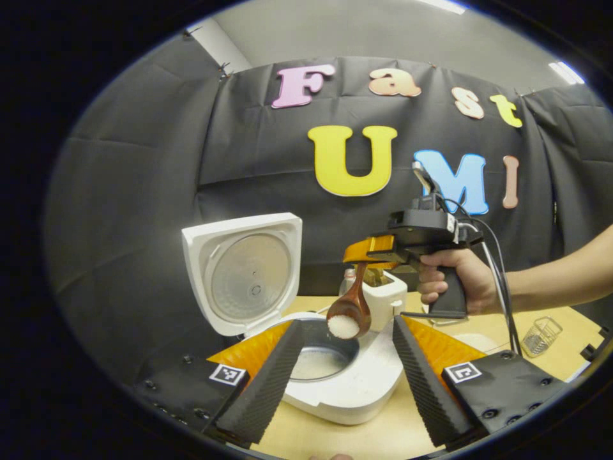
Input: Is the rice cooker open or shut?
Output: Open
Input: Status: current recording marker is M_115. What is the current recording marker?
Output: M_115
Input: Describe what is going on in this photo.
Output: A hand holds a black and orange gripper device that is gripping a brown spoon with something white in it, above a white rice cooker on a light wooden table. Two dark gripper jaws with orange parts reach in from the bottom of the view. Behind the table, colourful letters are attached to black fabric.
Input: Quick check: how far is the inner pot at [322, 360] from point [288, 91]? Round it.
Output: 114cm
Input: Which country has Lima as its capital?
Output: Peru
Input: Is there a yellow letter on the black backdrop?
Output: Yes, there is.
Input: Estimate the camera's range to point [347, 195]. Round it.
Output: 78cm
